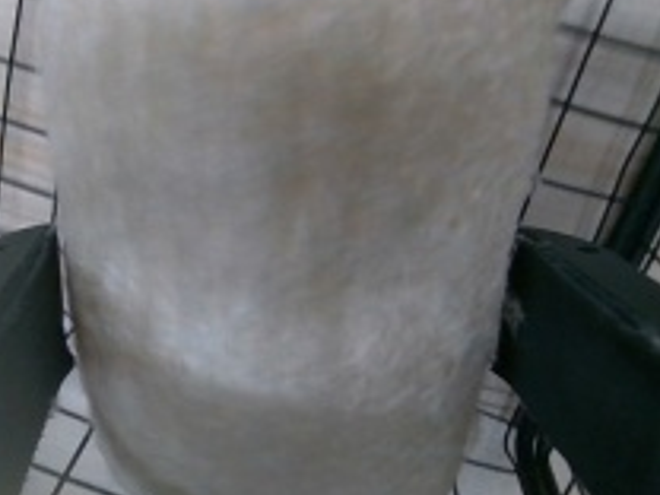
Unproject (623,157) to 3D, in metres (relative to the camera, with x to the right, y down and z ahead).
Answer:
(0.051, -0.016, 0.131)

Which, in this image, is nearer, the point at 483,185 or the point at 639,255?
the point at 483,185

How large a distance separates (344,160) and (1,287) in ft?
0.147

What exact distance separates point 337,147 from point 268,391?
0.026 meters

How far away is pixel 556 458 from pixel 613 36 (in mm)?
86

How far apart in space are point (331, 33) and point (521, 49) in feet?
0.059

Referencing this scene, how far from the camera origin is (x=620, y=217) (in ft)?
0.444

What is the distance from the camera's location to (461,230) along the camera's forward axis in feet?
0.225

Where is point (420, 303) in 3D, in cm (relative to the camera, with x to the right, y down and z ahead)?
(0.8, 0.5, 7.0)

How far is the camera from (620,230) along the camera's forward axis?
135 mm

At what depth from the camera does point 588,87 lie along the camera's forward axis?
4.98 inches

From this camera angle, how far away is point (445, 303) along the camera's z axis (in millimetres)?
71

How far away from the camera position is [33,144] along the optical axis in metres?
0.137

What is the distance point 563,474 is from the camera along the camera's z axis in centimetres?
15.5

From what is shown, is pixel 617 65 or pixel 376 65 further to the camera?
pixel 617 65

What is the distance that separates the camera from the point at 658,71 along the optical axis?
12.6 centimetres

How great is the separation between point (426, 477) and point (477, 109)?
0.040 metres

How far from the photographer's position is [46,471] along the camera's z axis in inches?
6.51

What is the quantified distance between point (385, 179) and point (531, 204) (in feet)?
0.257

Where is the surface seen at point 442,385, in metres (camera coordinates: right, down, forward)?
(0.011, 0.014, 0.075)
